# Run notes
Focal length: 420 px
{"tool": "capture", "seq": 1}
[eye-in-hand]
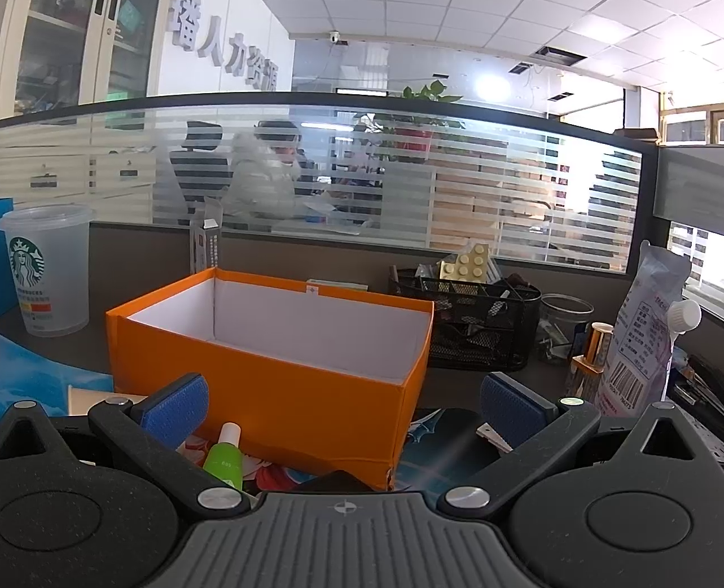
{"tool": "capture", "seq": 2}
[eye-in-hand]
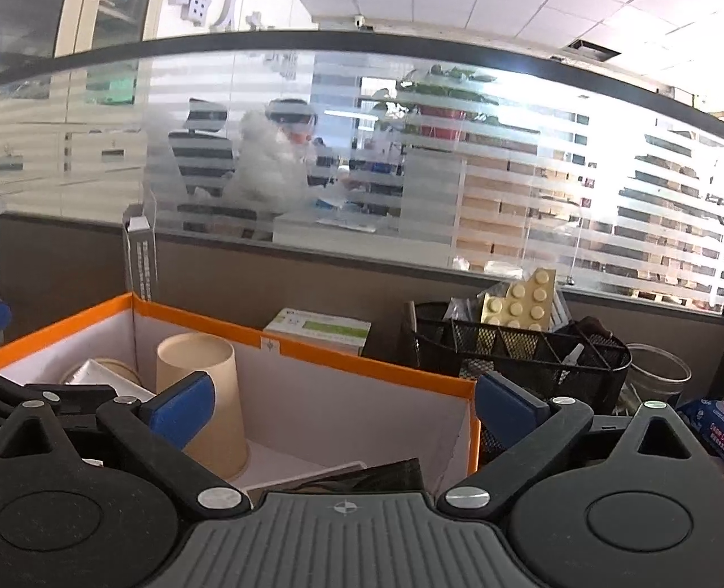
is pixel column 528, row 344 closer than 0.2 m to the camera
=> no
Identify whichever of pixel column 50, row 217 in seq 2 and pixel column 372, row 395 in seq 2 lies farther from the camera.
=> pixel column 50, row 217 in seq 2
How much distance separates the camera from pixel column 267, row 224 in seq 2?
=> 0.405 m
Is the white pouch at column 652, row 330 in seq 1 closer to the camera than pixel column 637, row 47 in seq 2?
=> yes
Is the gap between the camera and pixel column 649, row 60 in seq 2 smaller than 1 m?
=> no
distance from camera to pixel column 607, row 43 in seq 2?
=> 3.231 m
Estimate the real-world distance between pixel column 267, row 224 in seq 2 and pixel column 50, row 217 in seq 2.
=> 0.317 m
